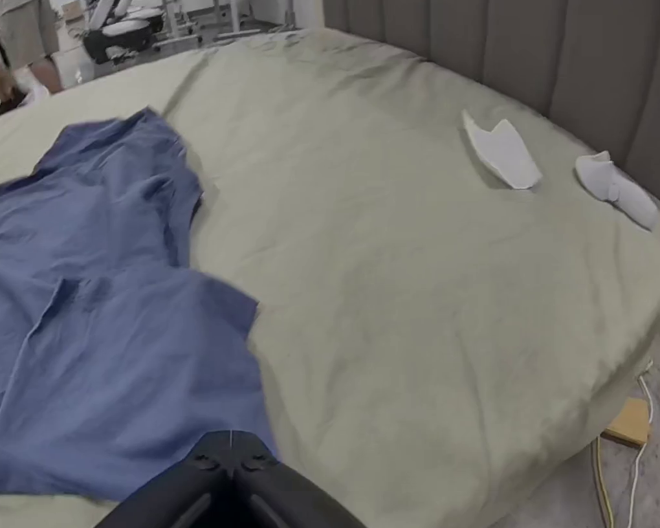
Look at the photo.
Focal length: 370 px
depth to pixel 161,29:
333.8 centimetres
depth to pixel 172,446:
17.1 centimetres
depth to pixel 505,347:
24.7 centimetres
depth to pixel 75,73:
283.2 centimetres
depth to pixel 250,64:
72.2 centimetres
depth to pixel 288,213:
34.5 centimetres
